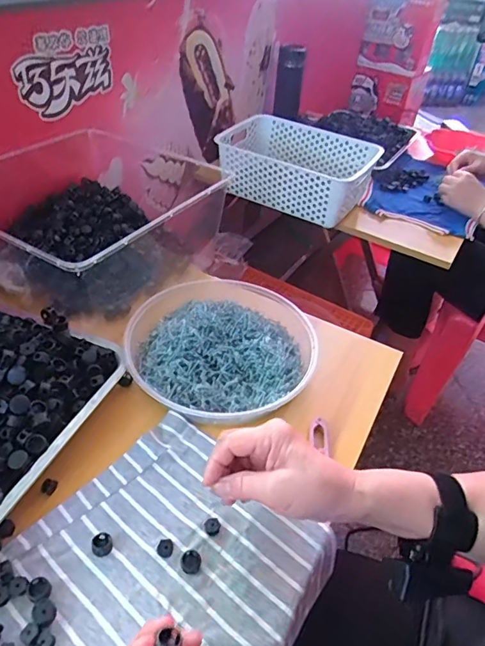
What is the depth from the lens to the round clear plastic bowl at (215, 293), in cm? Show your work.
Opposite edges: (123, 351), (319, 351)
True span across the view ≈ 23.7 cm
Span in pixels = 319 - 123 = 196 px
Focal length ≈ 460 px
Depth = focal length · true span / span in pixels = 460 · 23.7 / 196 = 55.6 cm
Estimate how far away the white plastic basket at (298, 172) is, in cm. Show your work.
Opposite edges: (214, 137), (366, 188)
True span across the view ≈ 34.6 cm
Span in pixels = √((366 - 214)² + (188 - 137)²) = 160 px
Depth = focal length · true span / span in pixels = 460 · 34.6 / 160 = 99.5 cm
